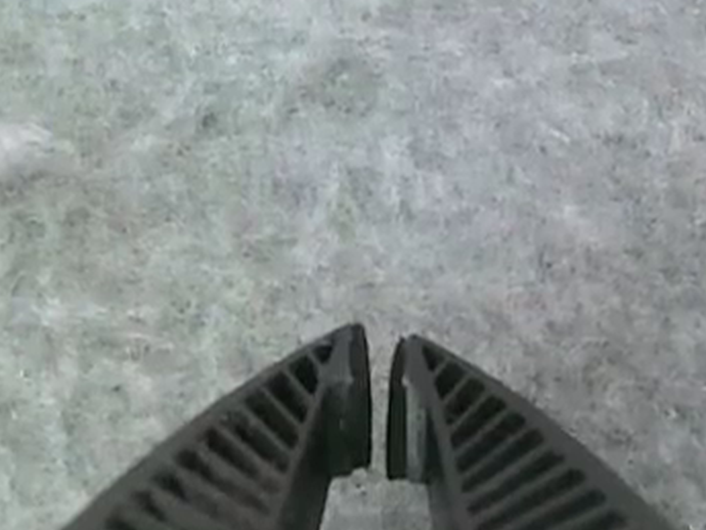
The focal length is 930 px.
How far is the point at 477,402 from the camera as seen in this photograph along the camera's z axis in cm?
11.5

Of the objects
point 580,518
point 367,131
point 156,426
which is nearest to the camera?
point 580,518

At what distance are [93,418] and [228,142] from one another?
0.059 metres

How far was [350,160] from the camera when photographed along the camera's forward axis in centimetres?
19.2

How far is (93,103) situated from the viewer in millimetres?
192

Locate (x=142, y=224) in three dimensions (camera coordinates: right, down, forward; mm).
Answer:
(-41, -8, 184)

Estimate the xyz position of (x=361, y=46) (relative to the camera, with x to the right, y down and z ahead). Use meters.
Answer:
(0.002, -0.048, 0.201)

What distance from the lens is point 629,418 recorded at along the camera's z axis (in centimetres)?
17.7

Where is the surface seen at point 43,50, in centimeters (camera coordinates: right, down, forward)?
(-6.4, -4.5, 19.5)

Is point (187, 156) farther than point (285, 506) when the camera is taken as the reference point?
Yes

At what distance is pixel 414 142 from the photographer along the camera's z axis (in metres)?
0.194

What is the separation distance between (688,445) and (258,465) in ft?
0.335

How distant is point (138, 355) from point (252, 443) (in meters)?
0.068

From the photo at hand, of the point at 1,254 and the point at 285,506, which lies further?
the point at 1,254

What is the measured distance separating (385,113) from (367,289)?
4.0 centimetres

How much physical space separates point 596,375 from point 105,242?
0.321ft

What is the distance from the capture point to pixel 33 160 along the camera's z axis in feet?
0.613

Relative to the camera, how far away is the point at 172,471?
0.104 m

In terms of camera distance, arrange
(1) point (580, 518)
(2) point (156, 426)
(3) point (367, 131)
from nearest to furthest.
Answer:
1. (1) point (580, 518)
2. (2) point (156, 426)
3. (3) point (367, 131)

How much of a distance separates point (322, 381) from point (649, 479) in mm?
84

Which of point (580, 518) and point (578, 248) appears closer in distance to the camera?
point (580, 518)

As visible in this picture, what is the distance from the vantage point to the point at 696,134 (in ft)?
0.656

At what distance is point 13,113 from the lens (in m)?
0.190
